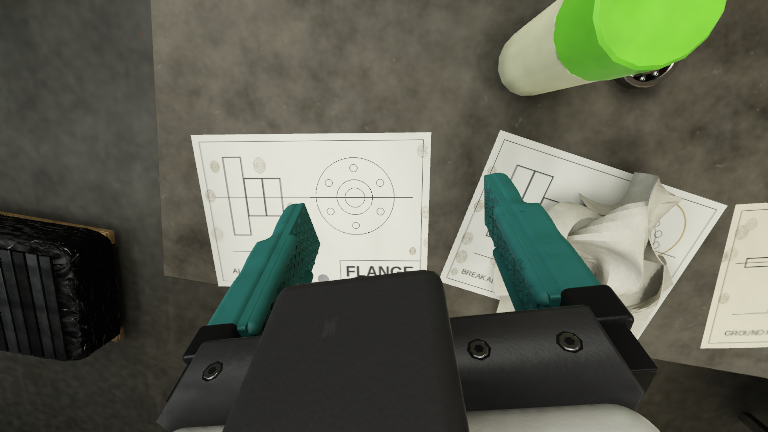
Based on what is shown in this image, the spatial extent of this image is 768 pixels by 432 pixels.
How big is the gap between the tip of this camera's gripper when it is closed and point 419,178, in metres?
0.23

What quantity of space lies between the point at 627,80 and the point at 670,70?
4.2cm

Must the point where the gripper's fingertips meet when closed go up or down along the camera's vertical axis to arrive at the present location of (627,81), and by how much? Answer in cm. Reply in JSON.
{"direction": "up", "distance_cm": 14.2}

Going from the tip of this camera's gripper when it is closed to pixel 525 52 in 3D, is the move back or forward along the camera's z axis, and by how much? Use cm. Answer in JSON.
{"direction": "forward", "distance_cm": 11.0}

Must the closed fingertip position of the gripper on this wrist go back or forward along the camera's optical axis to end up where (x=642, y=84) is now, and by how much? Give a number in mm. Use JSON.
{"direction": "forward", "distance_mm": 168}

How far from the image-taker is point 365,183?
38.8 centimetres

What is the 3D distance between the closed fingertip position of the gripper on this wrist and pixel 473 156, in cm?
24.8

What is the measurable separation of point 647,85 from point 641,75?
0.044ft

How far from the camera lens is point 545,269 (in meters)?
0.09

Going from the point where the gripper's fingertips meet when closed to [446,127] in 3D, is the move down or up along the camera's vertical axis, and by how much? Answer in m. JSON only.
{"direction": "up", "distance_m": 0.103}

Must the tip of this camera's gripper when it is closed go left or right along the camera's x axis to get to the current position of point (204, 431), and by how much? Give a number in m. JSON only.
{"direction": "left", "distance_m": 0.042}

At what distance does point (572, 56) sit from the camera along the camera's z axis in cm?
20.6

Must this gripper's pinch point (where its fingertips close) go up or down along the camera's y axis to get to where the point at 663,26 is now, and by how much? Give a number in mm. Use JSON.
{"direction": "up", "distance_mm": 104}

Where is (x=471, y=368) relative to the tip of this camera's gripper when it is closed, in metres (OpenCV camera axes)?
(0.011, 0.032, -0.097)

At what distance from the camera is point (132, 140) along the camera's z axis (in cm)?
142.7

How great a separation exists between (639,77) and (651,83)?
13mm

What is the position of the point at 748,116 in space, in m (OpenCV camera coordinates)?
(0.412, -0.112, 0.346)

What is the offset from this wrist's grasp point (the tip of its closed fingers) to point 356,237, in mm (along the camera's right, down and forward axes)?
(-43, 31, 251)

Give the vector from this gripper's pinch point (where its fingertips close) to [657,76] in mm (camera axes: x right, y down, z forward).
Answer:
(287, -148, 170)

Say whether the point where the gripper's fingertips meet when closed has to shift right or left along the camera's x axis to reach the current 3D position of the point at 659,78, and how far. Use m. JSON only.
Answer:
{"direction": "right", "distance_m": 0.286}
